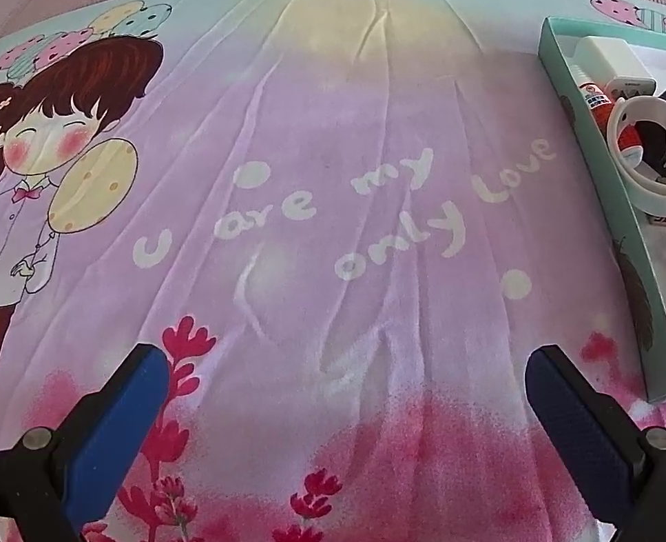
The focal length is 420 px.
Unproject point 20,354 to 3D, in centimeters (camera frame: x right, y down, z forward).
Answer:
(-15.4, 4.6, 16.5)

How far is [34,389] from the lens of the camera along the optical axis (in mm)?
157

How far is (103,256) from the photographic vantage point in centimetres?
18.9

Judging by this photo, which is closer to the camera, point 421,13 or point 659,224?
point 659,224

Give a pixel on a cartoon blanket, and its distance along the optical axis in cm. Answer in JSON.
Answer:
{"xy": [319, 195], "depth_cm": 19.6}

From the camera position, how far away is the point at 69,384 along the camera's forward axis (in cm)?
15.8

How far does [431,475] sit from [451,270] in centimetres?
8.3

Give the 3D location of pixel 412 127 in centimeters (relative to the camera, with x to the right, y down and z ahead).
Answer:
(4.1, -7.5, 21.0)

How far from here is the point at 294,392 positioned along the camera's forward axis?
15.4cm

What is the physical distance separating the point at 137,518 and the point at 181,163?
173 millimetres

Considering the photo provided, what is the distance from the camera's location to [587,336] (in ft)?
0.492

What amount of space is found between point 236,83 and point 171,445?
0.203 meters

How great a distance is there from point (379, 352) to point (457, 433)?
0.141 ft

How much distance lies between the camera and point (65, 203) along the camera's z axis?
0.210 m

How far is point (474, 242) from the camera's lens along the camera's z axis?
6.94 inches

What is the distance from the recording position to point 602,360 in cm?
14.4

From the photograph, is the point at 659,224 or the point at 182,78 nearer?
the point at 659,224

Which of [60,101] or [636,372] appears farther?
[60,101]
